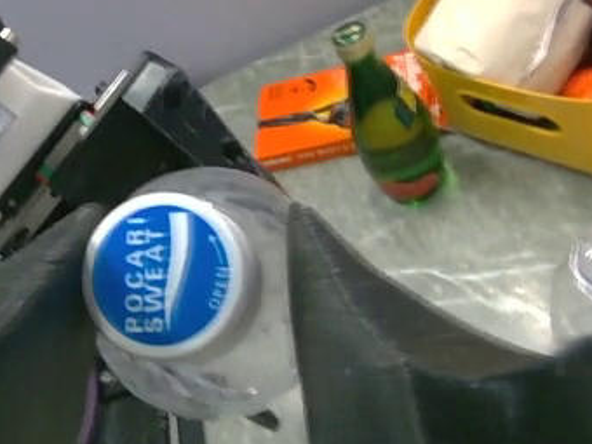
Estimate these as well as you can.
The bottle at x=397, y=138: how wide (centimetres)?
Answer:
It measures about 5.5 cm.
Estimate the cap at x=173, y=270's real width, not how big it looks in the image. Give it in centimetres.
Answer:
Probably around 3.1 cm.
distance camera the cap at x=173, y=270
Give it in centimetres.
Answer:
It's 11.7 cm away.
